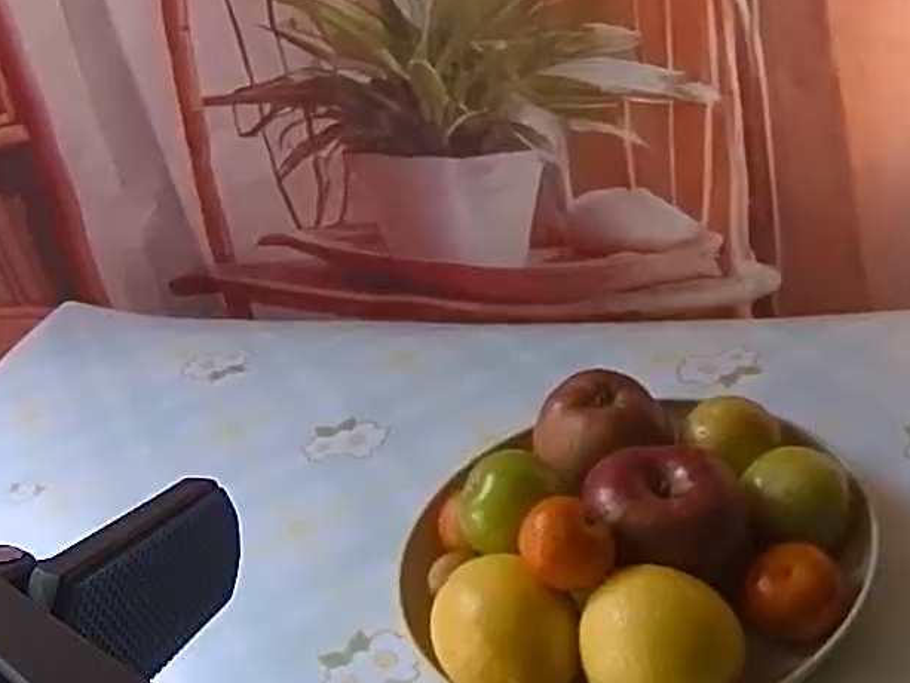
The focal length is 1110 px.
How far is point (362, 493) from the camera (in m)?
0.529
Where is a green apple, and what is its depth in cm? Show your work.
Position in the image: (802, 496)
Edge pixels: (745, 487), (852, 504)
Apparent size = sqrt((852 - 745)^2 + (504 - 487)^2) = 108 px
Actual size ≈ 4.4 cm
Distance from the camera = focal length * actual size / apparent size = 1110 * 4.4 / 108 = 45.2 cm
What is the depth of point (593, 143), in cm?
70.5
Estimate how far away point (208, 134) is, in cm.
76.6
